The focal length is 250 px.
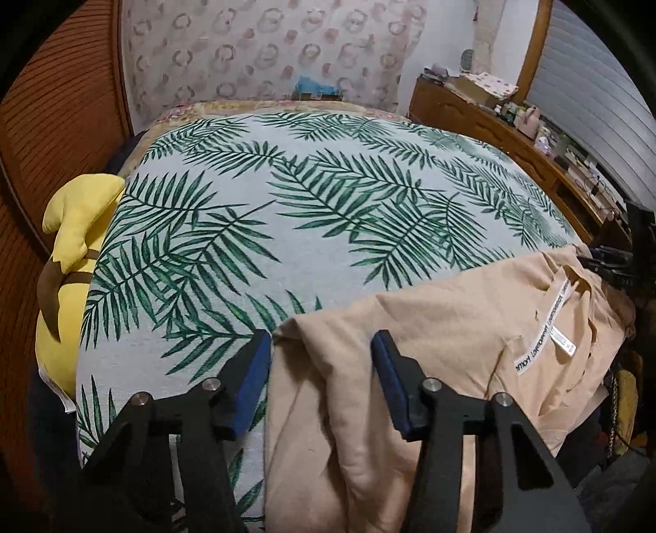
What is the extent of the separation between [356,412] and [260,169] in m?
0.211

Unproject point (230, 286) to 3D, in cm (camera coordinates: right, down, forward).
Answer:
(-5.3, 0.6, 14.3)

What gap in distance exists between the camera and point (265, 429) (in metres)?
0.099

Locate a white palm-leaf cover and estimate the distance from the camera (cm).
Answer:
(328,213), 19.0 cm

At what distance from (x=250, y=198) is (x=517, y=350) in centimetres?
22.2

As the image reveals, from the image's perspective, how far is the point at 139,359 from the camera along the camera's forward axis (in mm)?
107

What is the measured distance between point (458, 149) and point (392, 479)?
0.442 m

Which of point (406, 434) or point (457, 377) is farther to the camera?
point (457, 377)

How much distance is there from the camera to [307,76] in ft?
4.920

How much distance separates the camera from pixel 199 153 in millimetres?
229

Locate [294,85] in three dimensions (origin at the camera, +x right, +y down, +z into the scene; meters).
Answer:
(-0.203, -1.474, 1.542)

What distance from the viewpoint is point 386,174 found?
0.778ft

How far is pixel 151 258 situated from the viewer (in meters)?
0.146

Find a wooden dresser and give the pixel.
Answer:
(533, 152)

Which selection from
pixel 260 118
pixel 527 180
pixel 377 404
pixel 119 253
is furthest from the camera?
pixel 527 180

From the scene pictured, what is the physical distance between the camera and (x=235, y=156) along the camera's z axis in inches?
9.03

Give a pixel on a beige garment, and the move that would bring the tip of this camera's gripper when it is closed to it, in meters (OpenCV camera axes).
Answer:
[443,324], offset (0.065, -0.009, -0.008)

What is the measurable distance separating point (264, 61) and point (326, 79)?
1.652 feet

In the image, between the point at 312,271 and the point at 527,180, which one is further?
the point at 527,180

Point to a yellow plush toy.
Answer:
(70, 263)

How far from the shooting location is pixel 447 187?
9.68 inches
